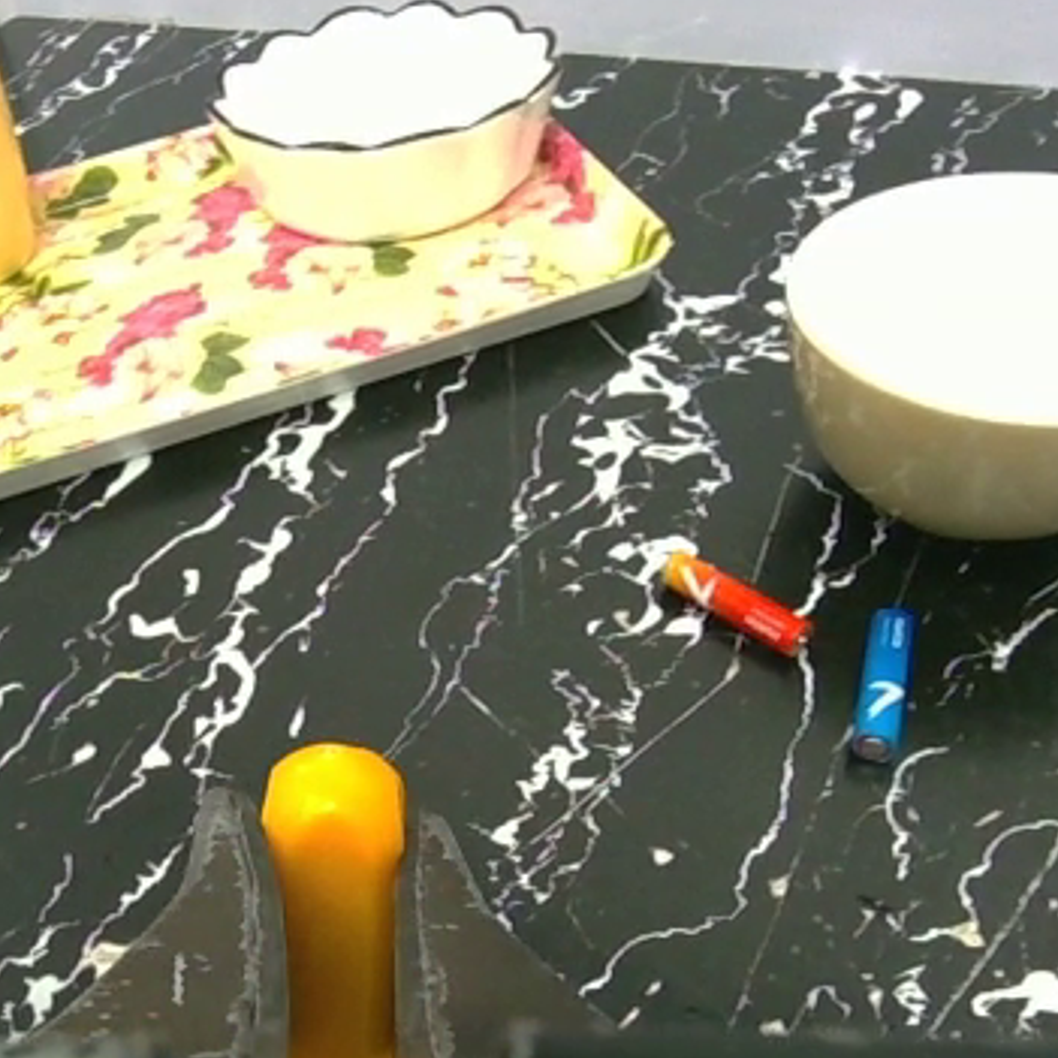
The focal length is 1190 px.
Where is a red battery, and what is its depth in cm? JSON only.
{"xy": [709, 589], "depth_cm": 31.7}
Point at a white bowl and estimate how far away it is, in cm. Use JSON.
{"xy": [354, 91], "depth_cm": 49.7}
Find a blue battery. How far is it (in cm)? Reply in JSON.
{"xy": [890, 634], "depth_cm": 29.7}
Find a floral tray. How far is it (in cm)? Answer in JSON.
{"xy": [167, 318], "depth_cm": 45.3}
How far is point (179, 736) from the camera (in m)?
0.322
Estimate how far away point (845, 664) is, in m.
0.305
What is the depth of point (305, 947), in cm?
12.3
